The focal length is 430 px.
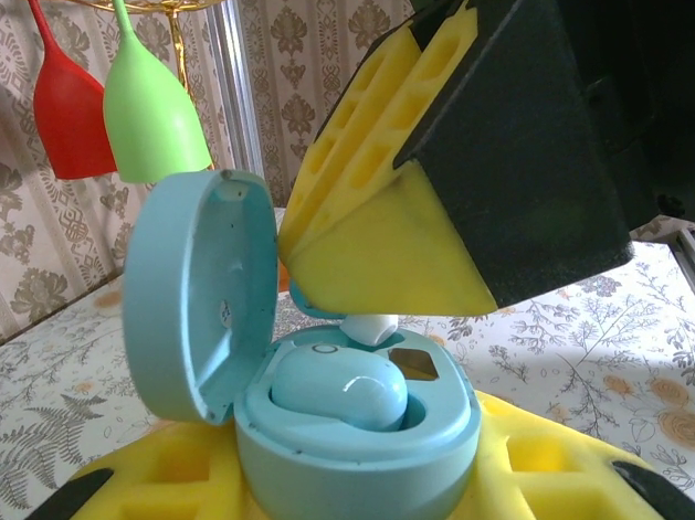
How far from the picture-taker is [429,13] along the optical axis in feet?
0.332

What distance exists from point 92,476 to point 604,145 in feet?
0.353

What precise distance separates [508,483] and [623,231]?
0.051m

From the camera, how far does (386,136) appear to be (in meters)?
0.080

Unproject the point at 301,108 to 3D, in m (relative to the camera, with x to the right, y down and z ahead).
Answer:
(-0.083, -0.269, 0.766)

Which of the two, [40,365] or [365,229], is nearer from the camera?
[365,229]

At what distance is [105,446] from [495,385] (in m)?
0.327

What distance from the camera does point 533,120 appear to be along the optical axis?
0.068 m

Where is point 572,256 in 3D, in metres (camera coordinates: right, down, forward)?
(0.042, -0.001, 0.080)

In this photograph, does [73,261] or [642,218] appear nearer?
[642,218]

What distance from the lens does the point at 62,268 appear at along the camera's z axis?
1.793ft

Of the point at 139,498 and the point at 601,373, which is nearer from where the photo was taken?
the point at 139,498

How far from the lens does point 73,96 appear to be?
407mm

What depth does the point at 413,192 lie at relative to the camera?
6.8cm

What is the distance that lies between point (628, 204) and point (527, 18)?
0.156 ft

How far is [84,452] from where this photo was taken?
0.340m

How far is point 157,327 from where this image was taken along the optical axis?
65 millimetres

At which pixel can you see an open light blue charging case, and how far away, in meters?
(355, 430), 0.067 meters
